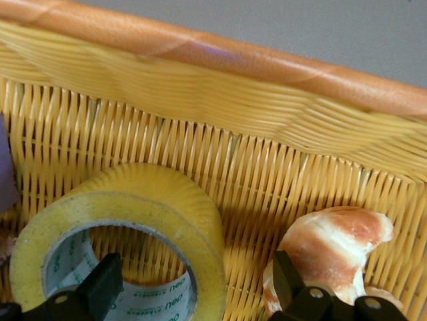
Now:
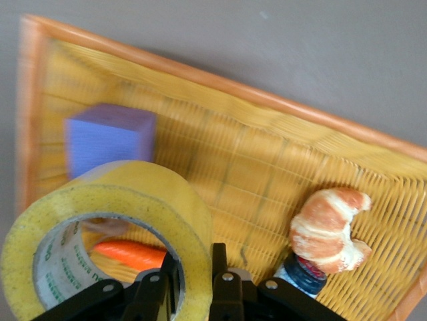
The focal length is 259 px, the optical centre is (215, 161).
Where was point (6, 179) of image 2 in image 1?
out of view
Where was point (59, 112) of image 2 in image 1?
out of view
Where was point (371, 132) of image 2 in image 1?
[392, 86]
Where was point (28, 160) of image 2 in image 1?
out of view
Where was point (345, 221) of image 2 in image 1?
[354, 269]
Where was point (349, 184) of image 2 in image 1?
[350, 198]
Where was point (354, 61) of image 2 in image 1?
out of view
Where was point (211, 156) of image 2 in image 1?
hidden
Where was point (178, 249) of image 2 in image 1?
moved
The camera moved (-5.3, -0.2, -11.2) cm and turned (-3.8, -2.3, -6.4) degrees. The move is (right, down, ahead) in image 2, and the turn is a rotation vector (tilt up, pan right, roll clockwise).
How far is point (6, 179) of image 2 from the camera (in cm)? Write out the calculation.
In image 1: out of view, so can't triangulate
Estimated depth ≈ 31.4 cm
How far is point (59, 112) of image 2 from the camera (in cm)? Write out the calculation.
In image 1: out of view, so can't triangulate
Estimated depth ≈ 23.4 cm
